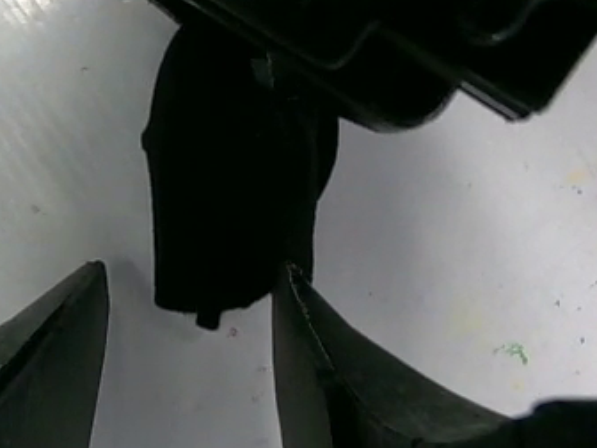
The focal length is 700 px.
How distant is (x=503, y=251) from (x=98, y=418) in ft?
0.373

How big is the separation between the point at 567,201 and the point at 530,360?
0.044 meters

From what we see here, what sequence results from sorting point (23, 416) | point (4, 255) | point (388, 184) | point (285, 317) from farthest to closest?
point (388, 184)
point (4, 255)
point (285, 317)
point (23, 416)

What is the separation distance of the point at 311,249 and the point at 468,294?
0.046 m

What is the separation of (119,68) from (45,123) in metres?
0.022

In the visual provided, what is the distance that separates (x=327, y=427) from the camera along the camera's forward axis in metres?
0.076

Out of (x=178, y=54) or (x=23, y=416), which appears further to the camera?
(x=178, y=54)

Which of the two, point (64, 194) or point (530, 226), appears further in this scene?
point (530, 226)

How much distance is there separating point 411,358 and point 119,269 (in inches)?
3.10

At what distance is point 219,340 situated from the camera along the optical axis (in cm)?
17.0

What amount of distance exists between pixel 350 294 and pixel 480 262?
0.038 meters

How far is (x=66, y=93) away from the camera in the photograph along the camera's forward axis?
0.158 m

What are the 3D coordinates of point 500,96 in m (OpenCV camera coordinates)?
(0.019, -0.012, 0.069)

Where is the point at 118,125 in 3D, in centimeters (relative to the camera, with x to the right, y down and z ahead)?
(-4.3, -2.3, 16.2)

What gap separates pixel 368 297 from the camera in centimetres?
18.3

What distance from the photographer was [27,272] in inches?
6.11

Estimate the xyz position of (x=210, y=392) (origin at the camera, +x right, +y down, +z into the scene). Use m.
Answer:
(-0.022, 0.041, 0.170)

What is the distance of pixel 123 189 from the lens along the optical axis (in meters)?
0.162

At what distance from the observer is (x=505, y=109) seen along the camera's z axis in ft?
0.235

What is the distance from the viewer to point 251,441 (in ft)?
0.568

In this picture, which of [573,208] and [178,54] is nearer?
[178,54]

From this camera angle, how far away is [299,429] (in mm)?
104

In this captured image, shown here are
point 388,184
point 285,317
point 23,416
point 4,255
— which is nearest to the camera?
point 23,416
